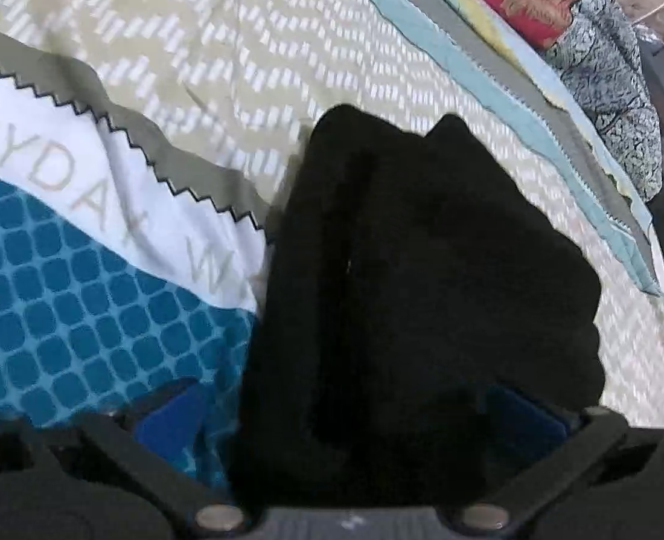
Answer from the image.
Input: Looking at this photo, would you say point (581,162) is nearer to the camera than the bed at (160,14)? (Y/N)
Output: N
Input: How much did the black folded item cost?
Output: The photo doesn't show its price, so I can't tell.
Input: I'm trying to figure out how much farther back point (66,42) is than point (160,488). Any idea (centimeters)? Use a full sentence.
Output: Taking point (160,488) as the reference, point (66,42) is farther away by 7.2cm.
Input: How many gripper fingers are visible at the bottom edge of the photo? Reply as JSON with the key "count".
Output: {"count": 2}
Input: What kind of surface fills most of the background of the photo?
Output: A patterned fabric covering
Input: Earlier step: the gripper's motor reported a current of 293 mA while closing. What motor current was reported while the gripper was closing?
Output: 293 mA
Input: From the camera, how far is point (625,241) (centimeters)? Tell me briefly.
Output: The camera's distance to point (625,241) comes out to 58.5cm.
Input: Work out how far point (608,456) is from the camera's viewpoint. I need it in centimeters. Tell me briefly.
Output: Along the camera's viewing axis, point (608,456) is 7.1cm out.
